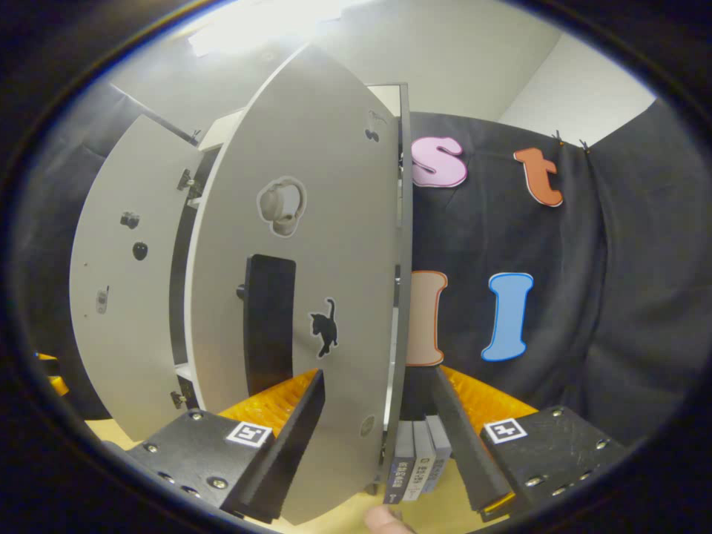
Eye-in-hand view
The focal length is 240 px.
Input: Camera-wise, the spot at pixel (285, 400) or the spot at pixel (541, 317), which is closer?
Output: the spot at pixel (285, 400)
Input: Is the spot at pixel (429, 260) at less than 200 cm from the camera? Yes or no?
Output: yes
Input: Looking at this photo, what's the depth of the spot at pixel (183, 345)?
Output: 44.5 cm
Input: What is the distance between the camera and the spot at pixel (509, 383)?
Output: 56.7 cm
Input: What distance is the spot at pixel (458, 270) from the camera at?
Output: 63.4 cm
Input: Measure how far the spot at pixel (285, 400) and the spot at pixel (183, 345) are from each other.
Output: 54.5 cm
